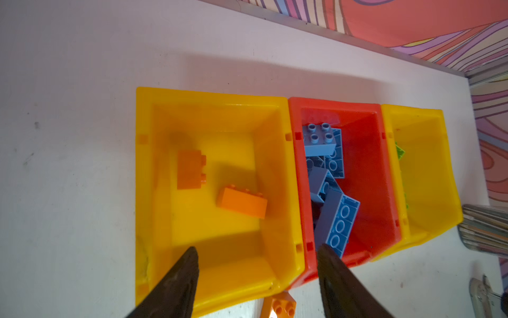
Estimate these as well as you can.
To end up at the red container at (366, 183), should the orange lego brick at (235, 200) be nudged left or right? Answer in JSON. Answer: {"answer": "right"}
To get the small orange lego at (279, 303) onto the red container at (366, 183), is the required image direction down or up? Answer in JSON. Answer: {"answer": "up"}
Using the wrist camera's axes, express the position of the orange lego brick at (235, 200) relative to the small orange lego at (279, 303) as left/right, up/down and forward/back distances. [centimeters] Count right and up and forward as positive. Answer in JSON. Answer: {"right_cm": -4.6, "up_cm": 11.1, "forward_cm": -2.0}
